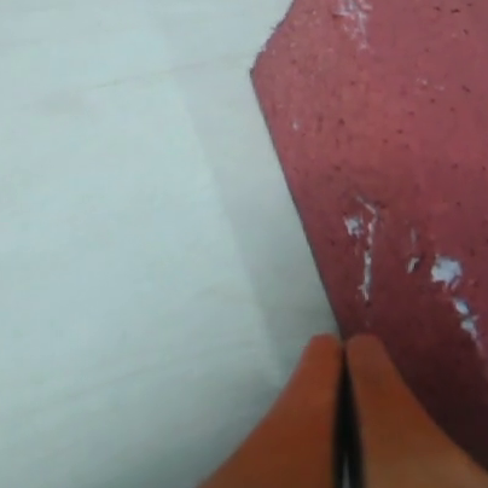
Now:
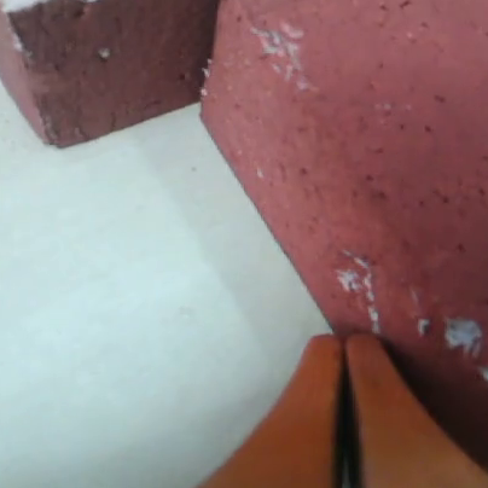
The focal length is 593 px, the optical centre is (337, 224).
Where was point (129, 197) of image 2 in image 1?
hidden
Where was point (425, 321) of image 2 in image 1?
moved
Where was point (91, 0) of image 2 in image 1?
out of view
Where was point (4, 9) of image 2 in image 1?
out of view
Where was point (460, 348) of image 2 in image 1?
moved
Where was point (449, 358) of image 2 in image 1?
moved
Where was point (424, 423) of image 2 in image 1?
on the gripper
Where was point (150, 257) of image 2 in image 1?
hidden
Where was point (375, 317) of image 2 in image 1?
moved
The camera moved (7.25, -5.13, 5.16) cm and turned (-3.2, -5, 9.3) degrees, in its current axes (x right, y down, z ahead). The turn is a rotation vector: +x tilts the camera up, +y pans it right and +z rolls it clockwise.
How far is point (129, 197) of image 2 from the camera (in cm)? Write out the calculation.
Match in image 1: hidden, so can't triangulate
Depth ≈ 13.5 cm
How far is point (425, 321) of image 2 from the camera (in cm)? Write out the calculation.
Match in image 1: it moved, so can't triangulate
Depth ≈ 10.1 cm
